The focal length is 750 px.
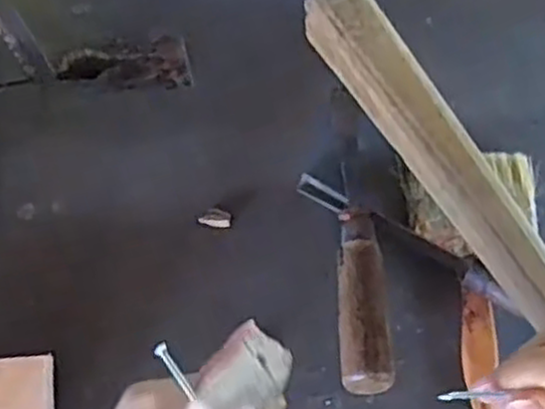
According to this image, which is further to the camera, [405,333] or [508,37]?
[508,37]

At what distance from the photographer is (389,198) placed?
534mm

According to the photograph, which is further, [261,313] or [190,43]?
[190,43]

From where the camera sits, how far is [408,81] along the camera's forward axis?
514 millimetres

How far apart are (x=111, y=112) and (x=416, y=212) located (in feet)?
0.78

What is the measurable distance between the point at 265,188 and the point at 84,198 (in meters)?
0.13

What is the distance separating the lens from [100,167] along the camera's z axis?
1.867 feet

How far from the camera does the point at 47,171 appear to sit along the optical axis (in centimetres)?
56.9

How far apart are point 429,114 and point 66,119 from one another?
0.27 metres

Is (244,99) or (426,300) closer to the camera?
(426,300)

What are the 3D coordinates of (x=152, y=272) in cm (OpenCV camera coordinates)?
(-8.2, 4.8, 53.4)

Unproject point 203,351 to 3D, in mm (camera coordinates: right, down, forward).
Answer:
(-46, 101, 514)

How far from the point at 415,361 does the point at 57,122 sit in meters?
0.31

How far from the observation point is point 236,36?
0.61 m

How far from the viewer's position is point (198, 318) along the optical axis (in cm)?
51.8

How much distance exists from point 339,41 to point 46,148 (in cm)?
22.7

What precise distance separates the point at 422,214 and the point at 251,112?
15.1 centimetres

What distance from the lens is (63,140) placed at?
578 millimetres

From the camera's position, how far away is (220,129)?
57.5cm

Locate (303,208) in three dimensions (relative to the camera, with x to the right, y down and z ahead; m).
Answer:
(0.023, 0.003, 0.536)

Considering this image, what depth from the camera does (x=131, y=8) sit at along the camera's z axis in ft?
2.06
